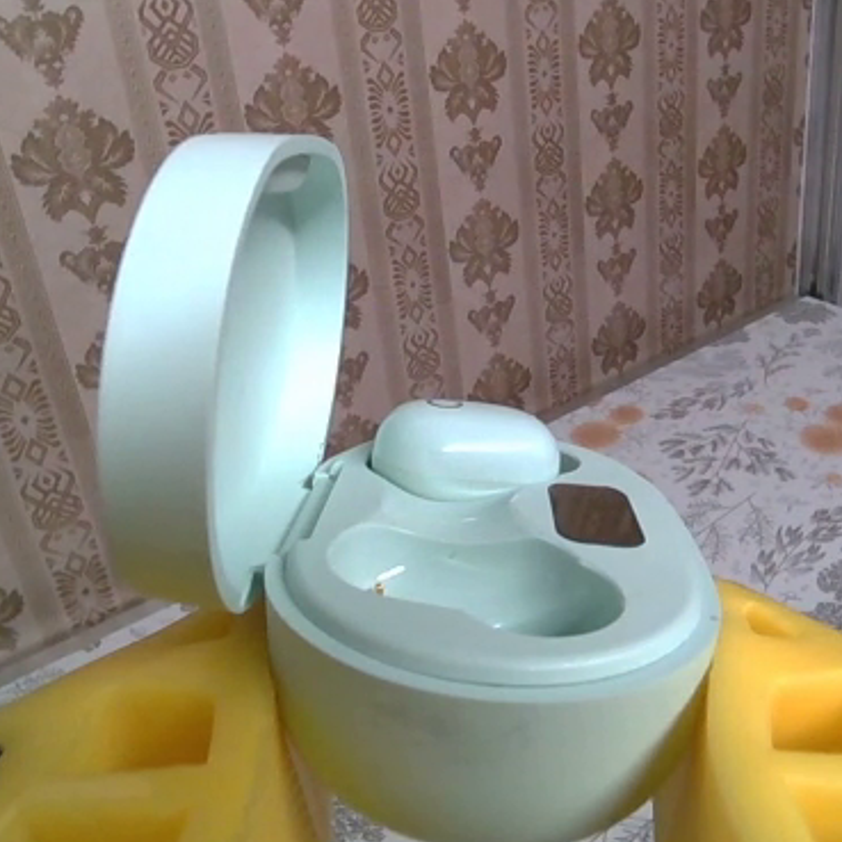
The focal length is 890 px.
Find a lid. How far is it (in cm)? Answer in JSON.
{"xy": [217, 258], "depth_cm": 6.8}
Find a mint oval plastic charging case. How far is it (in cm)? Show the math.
Position in the image: (491, 662)
Opposite edges: (125, 254), (643, 801)
Apparent size = √((643 - 125)² + (801 - 254)²) = 753 px
Actual size ≈ 6.0 cm
Distance from the camera = focal length × actual size / apparent size = 890 × 6.0 / 753 = 7.1 cm
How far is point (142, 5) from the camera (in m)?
0.518
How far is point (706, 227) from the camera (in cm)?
86.8
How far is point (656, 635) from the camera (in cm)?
6.8
